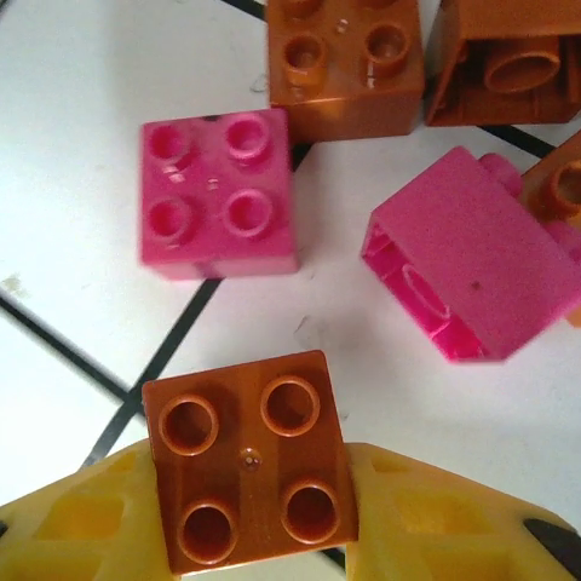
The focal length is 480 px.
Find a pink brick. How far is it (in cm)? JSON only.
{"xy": [482, 275], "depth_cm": 7.6}
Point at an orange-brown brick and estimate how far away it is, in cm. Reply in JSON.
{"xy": [344, 57], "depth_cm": 9.6}
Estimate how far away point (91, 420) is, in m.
0.114
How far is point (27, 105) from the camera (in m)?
0.131
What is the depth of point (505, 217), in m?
0.077
